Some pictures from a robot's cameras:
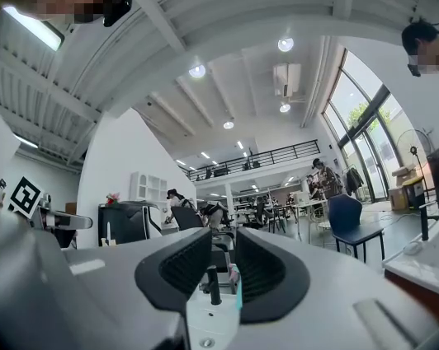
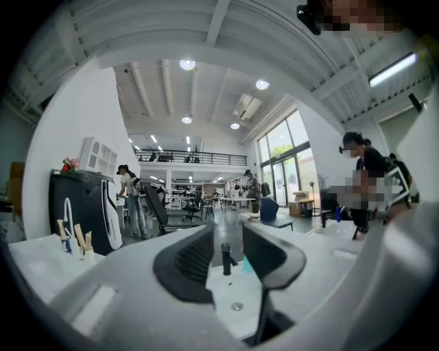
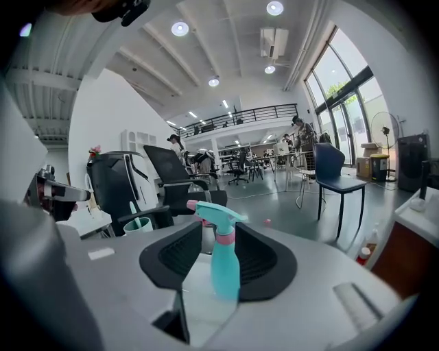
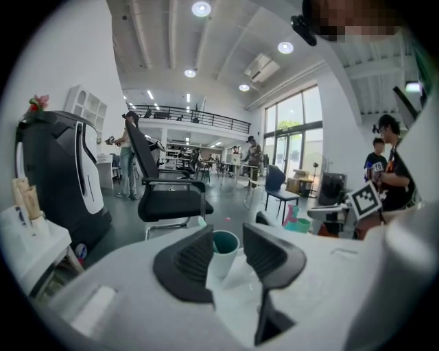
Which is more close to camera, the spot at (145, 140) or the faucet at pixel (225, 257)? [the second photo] the faucet at pixel (225, 257)
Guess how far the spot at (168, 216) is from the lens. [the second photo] 1.13 m
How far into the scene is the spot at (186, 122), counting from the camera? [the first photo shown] 6.13 m
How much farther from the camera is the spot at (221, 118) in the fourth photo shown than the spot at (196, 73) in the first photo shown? 2.42 m
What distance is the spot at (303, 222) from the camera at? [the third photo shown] 0.81 m
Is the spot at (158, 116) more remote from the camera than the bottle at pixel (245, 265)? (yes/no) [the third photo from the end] yes
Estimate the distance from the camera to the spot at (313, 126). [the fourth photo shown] 2.77 m
